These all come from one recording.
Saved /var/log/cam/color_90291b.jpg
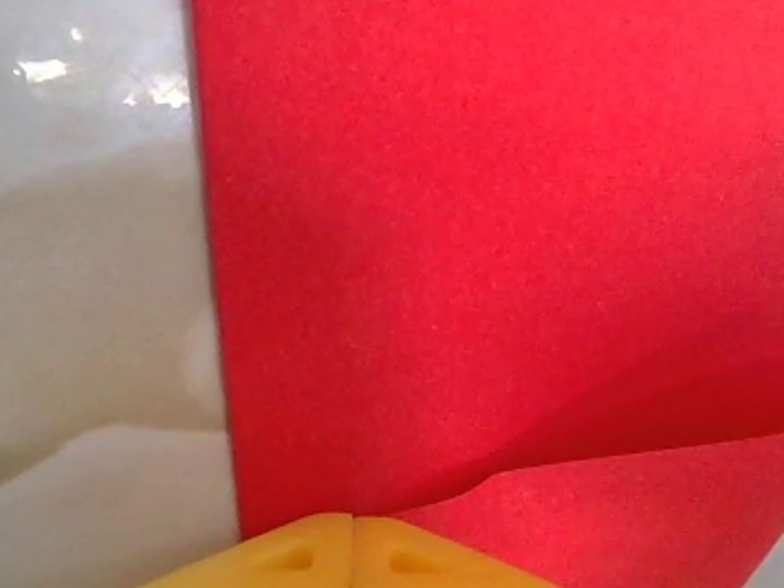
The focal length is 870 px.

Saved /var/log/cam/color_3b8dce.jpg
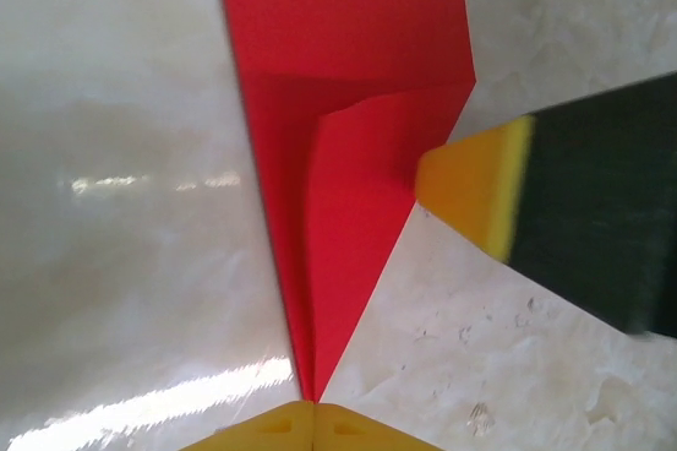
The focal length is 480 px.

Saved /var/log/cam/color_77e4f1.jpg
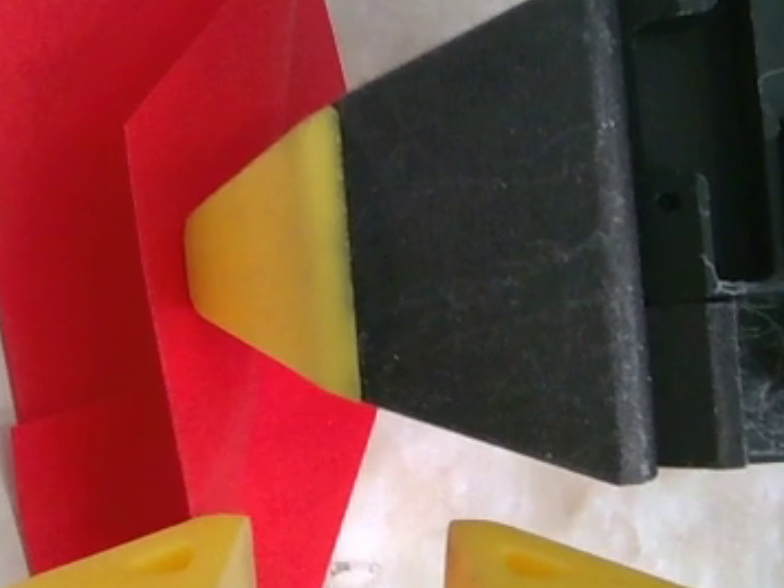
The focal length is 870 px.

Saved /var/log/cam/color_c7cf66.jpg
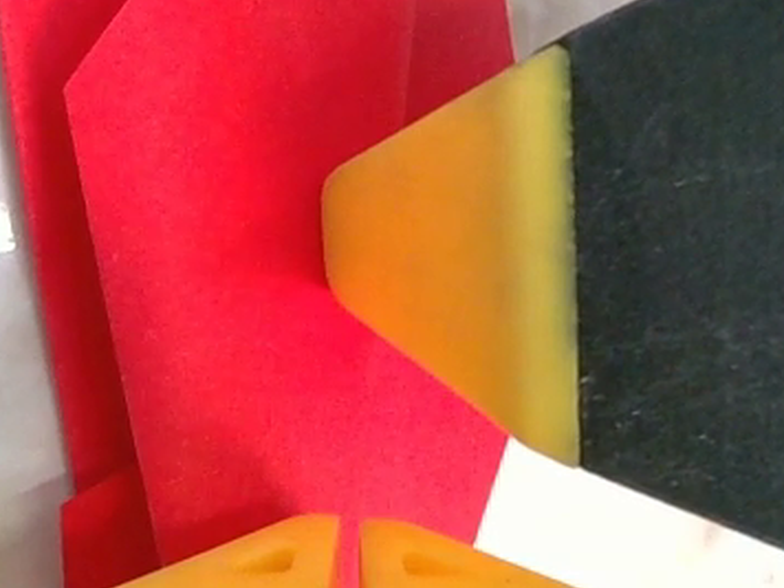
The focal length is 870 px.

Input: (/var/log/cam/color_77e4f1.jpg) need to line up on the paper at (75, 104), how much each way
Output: The offset is 0.049 m to the left and 0.026 m up.
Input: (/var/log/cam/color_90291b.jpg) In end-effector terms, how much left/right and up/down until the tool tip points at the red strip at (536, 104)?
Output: Slide 0.020 m to the right and 0.044 m up.
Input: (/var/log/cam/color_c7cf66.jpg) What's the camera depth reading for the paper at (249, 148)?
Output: Around 0.108 m.
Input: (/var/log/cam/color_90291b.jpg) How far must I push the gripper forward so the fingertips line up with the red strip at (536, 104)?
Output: The red strip at (536, 104) is 0.022 m ahead.
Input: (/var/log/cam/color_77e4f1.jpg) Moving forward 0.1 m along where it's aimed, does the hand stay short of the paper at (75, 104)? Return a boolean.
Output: false
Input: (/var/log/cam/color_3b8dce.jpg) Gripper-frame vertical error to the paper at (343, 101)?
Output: Offset is 0.048 m up.
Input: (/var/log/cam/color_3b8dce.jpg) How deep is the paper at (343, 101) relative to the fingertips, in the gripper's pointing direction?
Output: I'd say 0.088 m.
